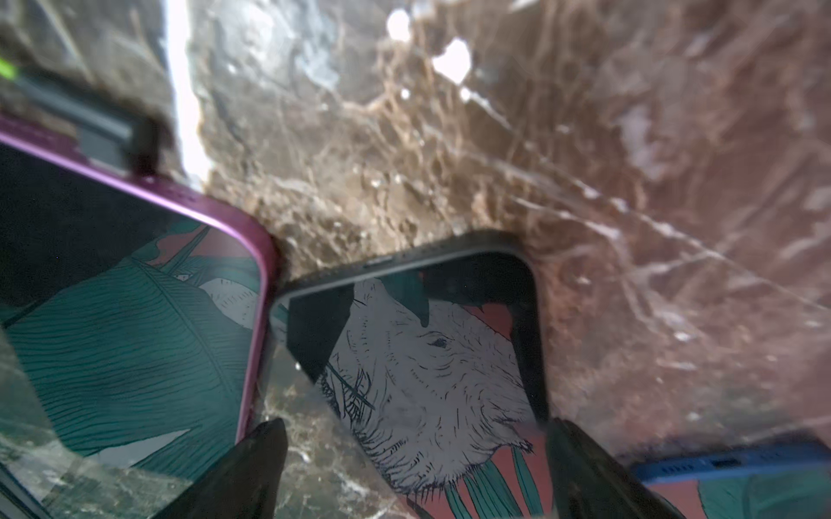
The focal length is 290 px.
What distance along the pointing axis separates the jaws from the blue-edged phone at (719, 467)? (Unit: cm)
0.7
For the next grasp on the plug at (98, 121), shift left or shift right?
left
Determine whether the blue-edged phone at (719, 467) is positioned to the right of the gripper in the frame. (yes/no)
Yes.
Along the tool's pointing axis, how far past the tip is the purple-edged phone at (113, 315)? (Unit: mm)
8
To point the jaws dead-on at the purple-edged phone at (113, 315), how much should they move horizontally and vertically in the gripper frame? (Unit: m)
left 0.089 / up 0.037
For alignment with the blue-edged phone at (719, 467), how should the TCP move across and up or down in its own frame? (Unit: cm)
right 11.9 / down 2.8
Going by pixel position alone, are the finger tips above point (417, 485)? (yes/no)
Yes.
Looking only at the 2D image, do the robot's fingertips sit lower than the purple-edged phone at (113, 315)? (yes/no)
Yes.
